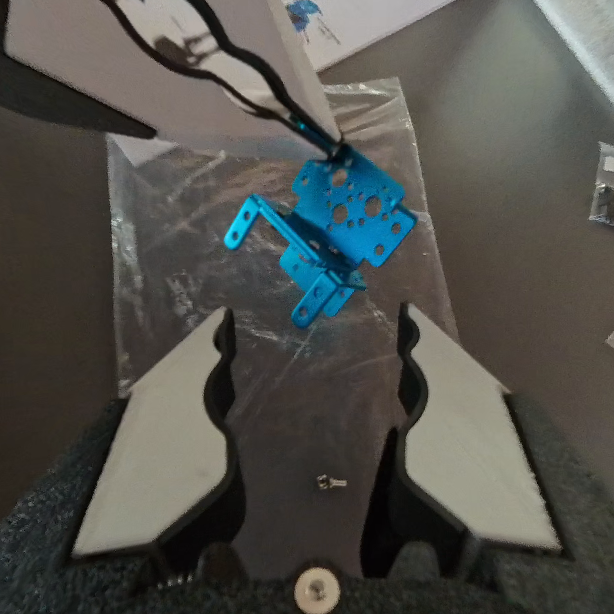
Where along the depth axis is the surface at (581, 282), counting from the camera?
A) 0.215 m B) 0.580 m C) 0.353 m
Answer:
A
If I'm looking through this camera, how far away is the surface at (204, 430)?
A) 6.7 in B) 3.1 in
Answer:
B
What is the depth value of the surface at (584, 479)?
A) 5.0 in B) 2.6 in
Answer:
B
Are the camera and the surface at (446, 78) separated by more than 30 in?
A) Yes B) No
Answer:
B
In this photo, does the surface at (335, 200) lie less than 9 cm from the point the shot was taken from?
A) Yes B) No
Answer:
B
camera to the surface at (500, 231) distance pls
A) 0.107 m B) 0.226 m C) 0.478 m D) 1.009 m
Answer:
B
